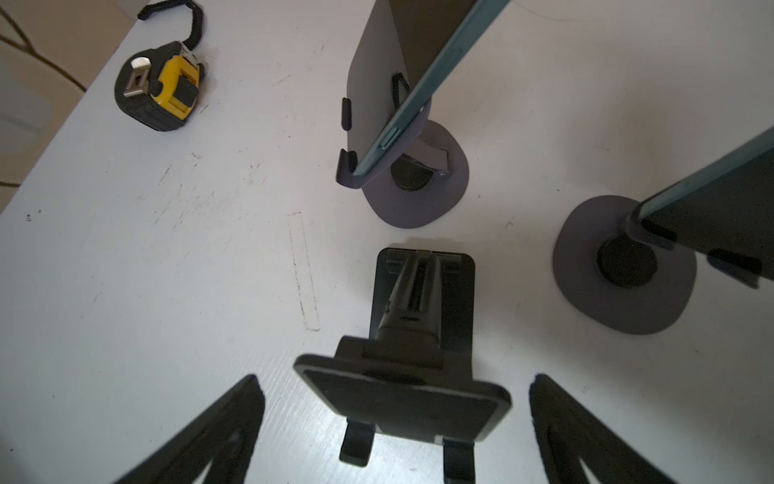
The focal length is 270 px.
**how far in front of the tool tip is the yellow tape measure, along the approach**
20.1 cm

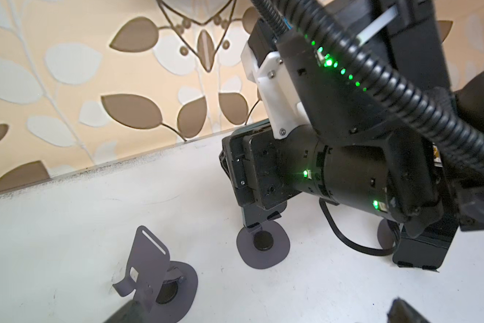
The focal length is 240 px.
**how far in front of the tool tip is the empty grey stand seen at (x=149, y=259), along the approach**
14.5 cm

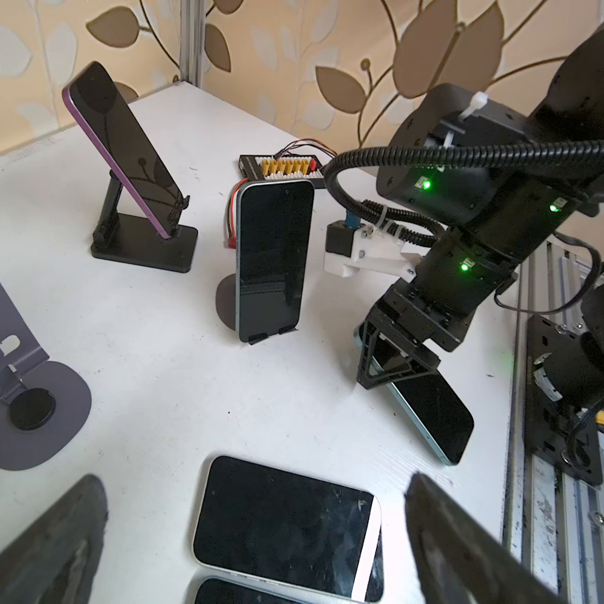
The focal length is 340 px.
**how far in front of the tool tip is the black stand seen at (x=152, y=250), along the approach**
32.4 cm

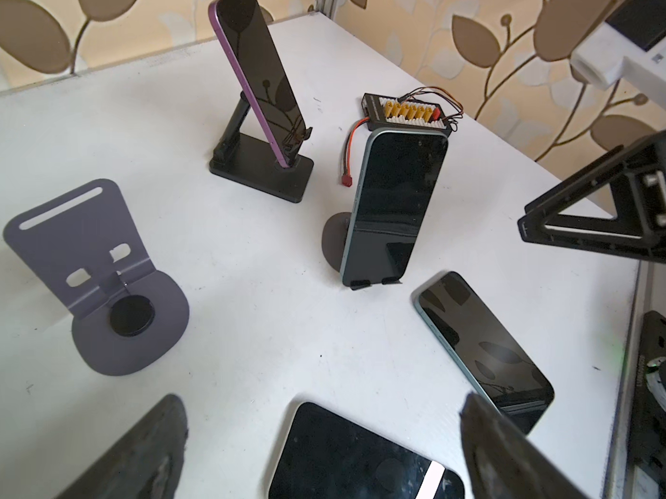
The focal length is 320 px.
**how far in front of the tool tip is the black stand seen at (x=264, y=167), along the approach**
31.9 cm

